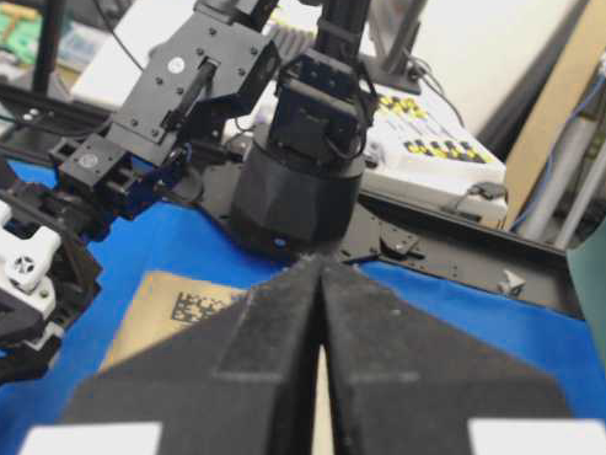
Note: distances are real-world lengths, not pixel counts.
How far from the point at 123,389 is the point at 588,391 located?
75.1cm

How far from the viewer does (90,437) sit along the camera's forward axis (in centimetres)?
7.0

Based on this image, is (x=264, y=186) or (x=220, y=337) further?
(x=264, y=186)

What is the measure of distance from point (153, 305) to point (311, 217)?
1.103 ft

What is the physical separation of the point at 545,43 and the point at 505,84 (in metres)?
0.19

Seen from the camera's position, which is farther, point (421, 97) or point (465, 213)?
point (421, 97)

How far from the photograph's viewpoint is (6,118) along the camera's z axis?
0.89m

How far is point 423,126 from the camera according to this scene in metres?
1.41

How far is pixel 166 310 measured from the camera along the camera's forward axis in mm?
479

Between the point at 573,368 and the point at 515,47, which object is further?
the point at 515,47

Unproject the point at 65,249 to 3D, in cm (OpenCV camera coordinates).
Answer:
(-12.7, 1.2, 43.0)

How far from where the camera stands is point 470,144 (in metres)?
1.40

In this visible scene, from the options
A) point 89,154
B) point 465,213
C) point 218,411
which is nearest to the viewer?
point 218,411

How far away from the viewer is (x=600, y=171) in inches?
104.96

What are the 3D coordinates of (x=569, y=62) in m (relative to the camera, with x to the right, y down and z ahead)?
(0.914, -0.567, 2.730)

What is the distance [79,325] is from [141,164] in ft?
0.58

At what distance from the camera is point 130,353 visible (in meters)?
0.43

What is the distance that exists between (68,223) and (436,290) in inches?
18.69

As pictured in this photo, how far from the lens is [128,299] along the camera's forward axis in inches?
25.97

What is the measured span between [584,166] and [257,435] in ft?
10.46

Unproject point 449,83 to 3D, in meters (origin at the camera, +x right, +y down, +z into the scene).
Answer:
(0.538, -0.531, 2.938)

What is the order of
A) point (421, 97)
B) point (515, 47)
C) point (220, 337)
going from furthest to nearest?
1. point (515, 47)
2. point (421, 97)
3. point (220, 337)

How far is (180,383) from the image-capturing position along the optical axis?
77mm
